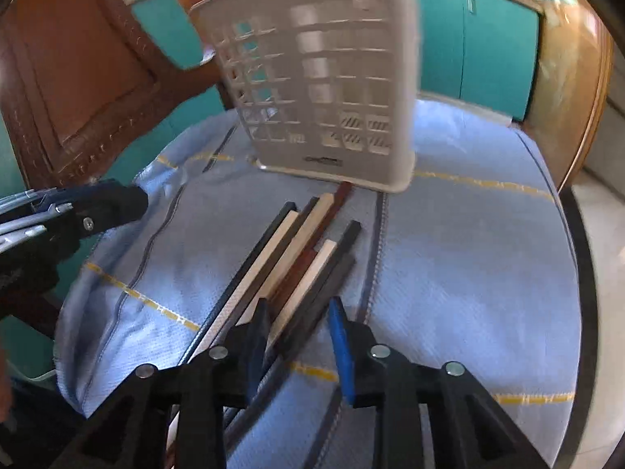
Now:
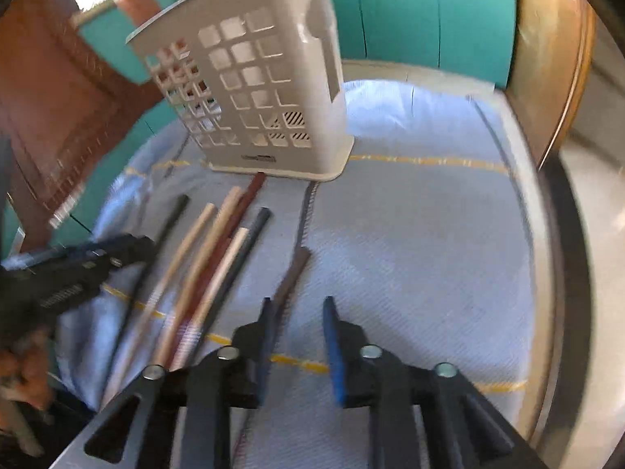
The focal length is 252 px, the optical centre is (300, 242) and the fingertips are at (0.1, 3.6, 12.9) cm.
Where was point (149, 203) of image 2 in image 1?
[181, 196]
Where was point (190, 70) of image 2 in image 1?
[267, 50]
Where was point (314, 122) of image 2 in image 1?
[399, 129]
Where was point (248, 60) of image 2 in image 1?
[343, 49]
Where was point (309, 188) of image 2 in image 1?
[379, 198]
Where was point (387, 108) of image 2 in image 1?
[442, 128]
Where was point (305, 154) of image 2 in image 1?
[379, 162]
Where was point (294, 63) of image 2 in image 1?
[396, 62]
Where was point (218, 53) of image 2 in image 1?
[308, 36]
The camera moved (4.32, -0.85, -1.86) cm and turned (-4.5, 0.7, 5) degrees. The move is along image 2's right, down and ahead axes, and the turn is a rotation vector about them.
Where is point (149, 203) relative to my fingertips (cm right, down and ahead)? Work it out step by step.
Same point in image 1: (181, 196)
Lens distortion: too large to triangulate
Depth ≈ 22.3 cm
Right of the camera ≈ -15.5 cm
Down from the camera ≈ -3.9 cm
From the fingertips = (right, down, depth) − fingertips = (-15.5, -3.9, 22.3) − (0.1, 3.6, 12.9) = (-15.6, -7.5, 9.4) cm
Is that point where the fingertips would close? no
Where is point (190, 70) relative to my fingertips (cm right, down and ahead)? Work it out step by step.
Same point in image 1: (267, 50)
Lens distortion: too large to triangulate
Depth ≈ 13.1 cm
Right of the camera ≈ -7.6 cm
Down from the camera ≈ -11.8 cm
From the fingertips = (right, down, depth) − fingertips = (-7.6, -11.8, 13.1) − (0.1, 3.6, 12.9) = (-7.7, -15.4, 0.2) cm
Is that point where the fingertips would close? no
